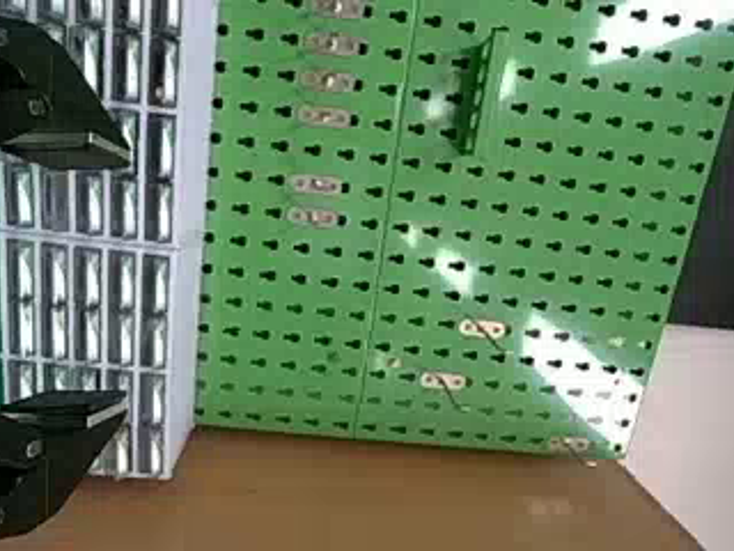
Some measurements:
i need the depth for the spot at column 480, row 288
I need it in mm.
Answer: Approximately 849 mm.
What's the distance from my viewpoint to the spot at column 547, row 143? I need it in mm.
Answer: Maybe 809 mm.
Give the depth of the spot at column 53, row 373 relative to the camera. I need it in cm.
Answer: The spot at column 53, row 373 sits about 66.5 cm away.
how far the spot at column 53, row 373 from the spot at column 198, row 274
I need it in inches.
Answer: Looks like 9.6 in.
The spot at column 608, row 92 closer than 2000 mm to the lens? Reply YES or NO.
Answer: YES
